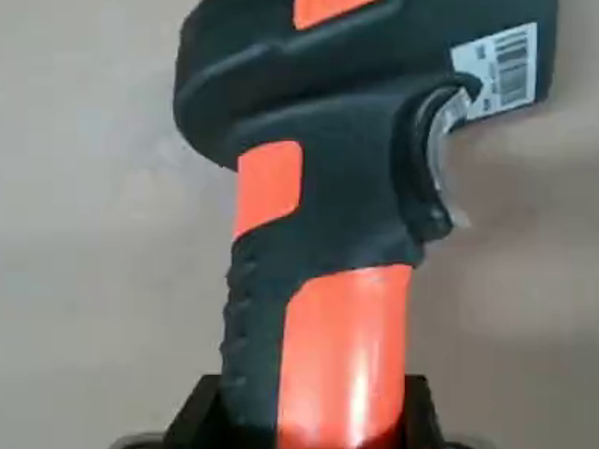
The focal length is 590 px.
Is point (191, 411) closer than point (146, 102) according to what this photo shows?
Yes

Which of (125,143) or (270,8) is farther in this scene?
(125,143)

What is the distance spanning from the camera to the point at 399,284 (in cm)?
12.5

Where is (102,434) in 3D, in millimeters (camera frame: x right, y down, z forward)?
(-73, 78, 227)

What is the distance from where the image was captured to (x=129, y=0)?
205 millimetres

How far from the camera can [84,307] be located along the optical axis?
22.2 cm

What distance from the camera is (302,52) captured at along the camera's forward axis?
132 millimetres

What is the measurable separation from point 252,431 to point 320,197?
51mm

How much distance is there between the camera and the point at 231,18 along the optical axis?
0.143 m

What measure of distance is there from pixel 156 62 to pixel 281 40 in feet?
0.283

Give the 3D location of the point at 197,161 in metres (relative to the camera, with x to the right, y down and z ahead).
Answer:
(-0.035, -0.022, 0.207)

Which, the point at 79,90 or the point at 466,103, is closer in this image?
the point at 466,103

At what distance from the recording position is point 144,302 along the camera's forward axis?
217mm

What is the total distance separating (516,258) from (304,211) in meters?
0.092

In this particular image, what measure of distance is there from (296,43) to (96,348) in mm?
146

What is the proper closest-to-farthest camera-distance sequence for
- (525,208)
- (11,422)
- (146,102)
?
(525,208)
(146,102)
(11,422)

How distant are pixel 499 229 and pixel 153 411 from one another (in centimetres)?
14.0

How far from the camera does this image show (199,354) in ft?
0.707

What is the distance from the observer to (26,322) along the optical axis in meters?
0.227

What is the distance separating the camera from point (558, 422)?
0.193 metres

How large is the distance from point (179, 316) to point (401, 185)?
0.386 ft

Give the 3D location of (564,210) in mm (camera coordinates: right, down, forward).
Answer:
(86, -5, 185)

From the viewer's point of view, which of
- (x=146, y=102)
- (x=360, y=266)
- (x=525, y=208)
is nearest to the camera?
(x=360, y=266)
